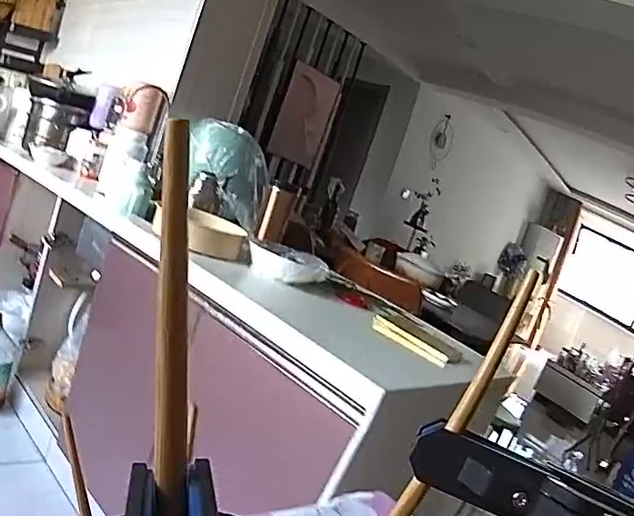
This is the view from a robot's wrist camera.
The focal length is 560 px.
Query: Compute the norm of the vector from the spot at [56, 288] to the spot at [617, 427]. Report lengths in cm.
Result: ~435.4 centimetres
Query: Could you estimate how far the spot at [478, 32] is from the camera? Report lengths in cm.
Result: ~348.9 centimetres
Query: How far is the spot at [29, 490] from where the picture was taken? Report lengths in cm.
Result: ~129.5 centimetres
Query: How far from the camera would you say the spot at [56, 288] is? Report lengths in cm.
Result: ~160.5 centimetres
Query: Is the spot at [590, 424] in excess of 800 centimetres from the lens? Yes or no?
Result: no
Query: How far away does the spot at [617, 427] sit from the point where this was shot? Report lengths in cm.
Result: ~405.8 centimetres
